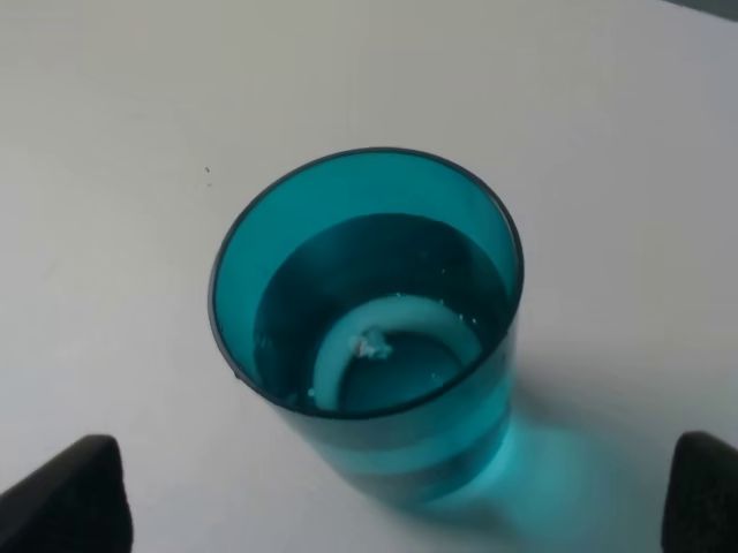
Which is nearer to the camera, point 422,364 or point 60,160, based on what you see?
point 422,364

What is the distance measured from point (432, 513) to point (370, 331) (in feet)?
0.193

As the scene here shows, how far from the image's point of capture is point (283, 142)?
0.960 feet

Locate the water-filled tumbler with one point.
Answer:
(369,324)

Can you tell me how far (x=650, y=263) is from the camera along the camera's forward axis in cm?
24.1

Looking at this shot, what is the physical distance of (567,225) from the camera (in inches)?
9.97

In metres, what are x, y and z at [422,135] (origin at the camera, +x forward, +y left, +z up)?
(0.283, -0.021, 0.058)

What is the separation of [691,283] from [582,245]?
37mm

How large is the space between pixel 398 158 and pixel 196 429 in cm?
12.7

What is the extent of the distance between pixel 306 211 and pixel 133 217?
135mm

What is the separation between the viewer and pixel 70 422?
0.821 feet

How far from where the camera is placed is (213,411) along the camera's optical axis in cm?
24.3

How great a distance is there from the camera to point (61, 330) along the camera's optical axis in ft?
0.881

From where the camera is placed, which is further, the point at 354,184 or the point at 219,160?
the point at 219,160

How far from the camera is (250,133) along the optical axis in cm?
29.8

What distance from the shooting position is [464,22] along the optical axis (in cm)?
30.7

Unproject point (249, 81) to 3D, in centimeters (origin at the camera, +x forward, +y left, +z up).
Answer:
(31.3, 5.4, 8.7)
